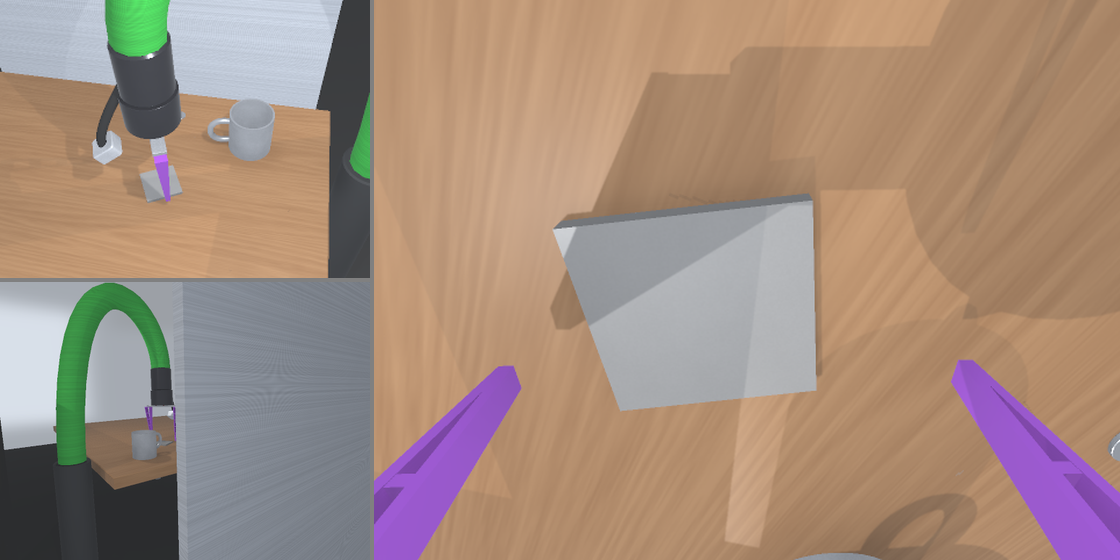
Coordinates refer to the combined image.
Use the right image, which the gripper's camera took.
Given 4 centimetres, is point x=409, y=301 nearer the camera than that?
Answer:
no
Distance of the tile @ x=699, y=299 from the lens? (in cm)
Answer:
I'd estimate 10.0 centimetres.
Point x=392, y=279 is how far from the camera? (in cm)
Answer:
Its depth is about 9.9 centimetres.
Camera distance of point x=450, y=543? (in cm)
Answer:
15.8 centimetres.
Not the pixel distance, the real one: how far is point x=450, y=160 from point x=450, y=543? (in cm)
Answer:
Close to 15.8 centimetres.
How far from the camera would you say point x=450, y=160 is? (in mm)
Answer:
The depth is 86 millimetres.
